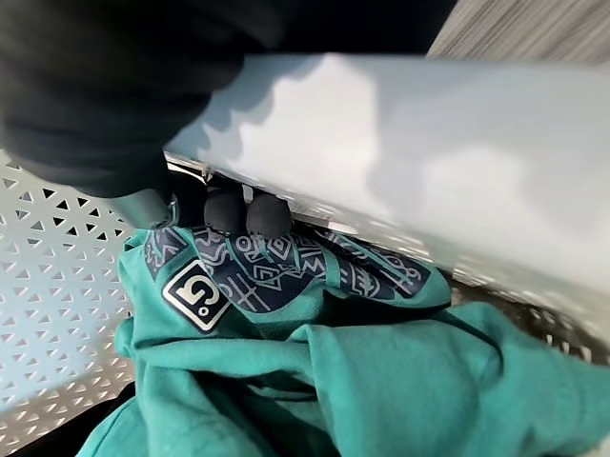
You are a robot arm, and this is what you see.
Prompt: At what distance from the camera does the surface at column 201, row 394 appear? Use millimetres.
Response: ~100 mm

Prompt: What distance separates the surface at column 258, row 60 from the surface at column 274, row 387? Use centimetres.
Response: ~9.5 cm

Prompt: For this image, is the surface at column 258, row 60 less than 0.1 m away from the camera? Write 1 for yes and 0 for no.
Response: 1

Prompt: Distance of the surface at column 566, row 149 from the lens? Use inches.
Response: ~1.6 in

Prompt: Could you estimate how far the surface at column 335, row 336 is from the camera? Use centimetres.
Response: ~9.8 cm

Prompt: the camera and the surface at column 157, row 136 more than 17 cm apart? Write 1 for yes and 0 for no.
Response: 0

